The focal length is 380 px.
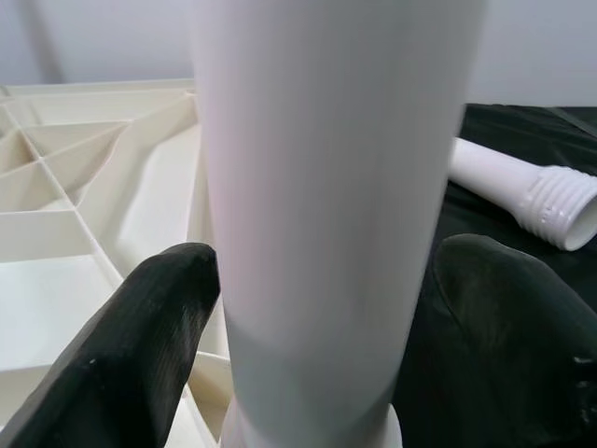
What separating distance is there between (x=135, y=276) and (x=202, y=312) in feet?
0.053

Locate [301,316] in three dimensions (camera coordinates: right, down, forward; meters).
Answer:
(0.001, 0.016, 0.062)

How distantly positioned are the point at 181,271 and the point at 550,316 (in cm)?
6.7

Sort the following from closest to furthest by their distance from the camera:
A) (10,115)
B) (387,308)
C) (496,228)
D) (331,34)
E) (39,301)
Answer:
(331,34) < (387,308) < (39,301) < (496,228) < (10,115)

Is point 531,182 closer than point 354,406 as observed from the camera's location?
No

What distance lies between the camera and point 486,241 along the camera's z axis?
85 millimetres

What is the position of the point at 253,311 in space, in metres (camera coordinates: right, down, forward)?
(-0.008, 0.017, 0.067)

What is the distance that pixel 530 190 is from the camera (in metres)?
0.247

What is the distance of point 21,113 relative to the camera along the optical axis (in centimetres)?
43.5

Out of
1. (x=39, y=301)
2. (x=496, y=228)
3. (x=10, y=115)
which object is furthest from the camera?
(x=10, y=115)

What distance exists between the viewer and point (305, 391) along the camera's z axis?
7.0 centimetres

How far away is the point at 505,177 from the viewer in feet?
0.882

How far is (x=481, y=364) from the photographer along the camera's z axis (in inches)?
2.90

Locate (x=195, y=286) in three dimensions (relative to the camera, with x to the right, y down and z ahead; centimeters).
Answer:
(-2.1, 1.4, 7.7)

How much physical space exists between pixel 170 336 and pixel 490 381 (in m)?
0.060

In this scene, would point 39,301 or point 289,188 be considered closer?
point 289,188

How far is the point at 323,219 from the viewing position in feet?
0.181

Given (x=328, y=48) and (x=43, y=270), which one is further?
(x=43, y=270)

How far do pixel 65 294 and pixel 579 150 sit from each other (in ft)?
1.604

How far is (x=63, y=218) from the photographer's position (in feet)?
0.809

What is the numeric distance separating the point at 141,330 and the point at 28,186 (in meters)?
0.300

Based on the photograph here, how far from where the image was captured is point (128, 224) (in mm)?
269
